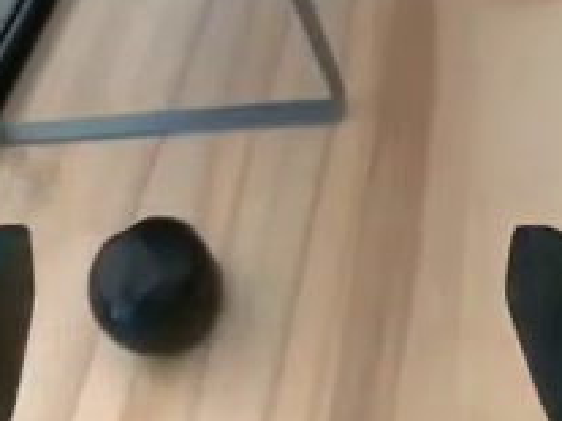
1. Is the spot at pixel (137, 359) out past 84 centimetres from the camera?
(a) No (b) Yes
a
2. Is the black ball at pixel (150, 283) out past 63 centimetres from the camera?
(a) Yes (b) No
b
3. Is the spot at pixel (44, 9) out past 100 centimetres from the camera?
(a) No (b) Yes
a
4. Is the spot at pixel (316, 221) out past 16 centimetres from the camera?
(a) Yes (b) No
a
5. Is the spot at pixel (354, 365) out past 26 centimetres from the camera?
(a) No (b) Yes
b
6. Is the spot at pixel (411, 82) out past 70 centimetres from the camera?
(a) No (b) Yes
a
